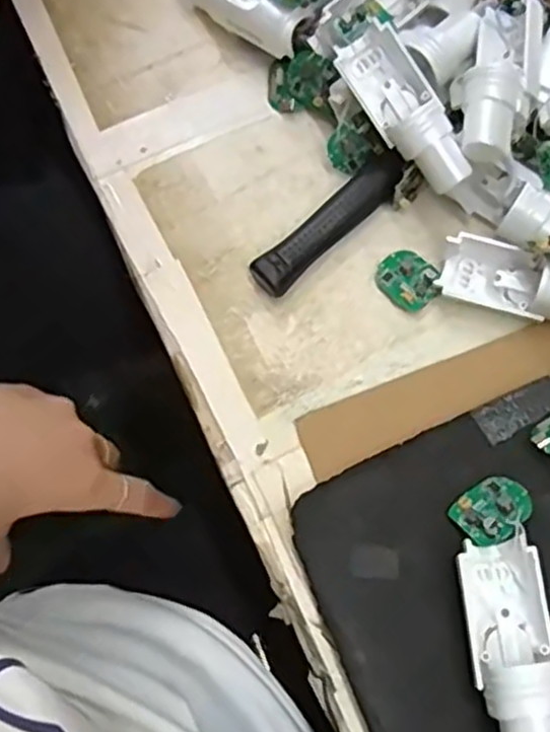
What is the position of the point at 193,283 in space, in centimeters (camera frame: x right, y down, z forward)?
(-4.3, -4.6, 41.3)

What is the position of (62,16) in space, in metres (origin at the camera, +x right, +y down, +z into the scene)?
(-0.134, -0.222, 0.483)

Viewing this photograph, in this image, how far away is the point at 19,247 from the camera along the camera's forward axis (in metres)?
0.564

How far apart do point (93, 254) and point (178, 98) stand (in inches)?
6.09

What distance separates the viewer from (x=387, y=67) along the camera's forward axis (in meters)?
0.389

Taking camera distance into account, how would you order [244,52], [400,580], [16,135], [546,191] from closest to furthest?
[400,580] < [546,191] < [244,52] < [16,135]

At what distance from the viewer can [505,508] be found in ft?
1.090

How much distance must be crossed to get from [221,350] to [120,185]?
120mm

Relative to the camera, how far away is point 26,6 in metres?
0.482

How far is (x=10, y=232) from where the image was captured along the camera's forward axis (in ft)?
1.856

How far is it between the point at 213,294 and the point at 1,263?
0.228 meters

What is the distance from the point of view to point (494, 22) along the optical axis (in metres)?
0.393

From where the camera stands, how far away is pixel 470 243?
39.1 cm

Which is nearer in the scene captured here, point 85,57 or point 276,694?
point 276,694

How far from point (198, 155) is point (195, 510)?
0.287 meters

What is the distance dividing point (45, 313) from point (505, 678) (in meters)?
0.409

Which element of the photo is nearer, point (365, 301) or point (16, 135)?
point (365, 301)

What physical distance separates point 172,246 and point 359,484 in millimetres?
168

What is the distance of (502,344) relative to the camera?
378 millimetres

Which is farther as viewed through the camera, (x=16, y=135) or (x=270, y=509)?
(x=16, y=135)

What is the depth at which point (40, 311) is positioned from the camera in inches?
22.17

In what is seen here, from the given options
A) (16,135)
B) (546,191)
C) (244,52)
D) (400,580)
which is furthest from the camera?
(16,135)

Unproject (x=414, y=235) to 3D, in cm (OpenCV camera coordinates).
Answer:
(7.9, -7.3, 41.1)
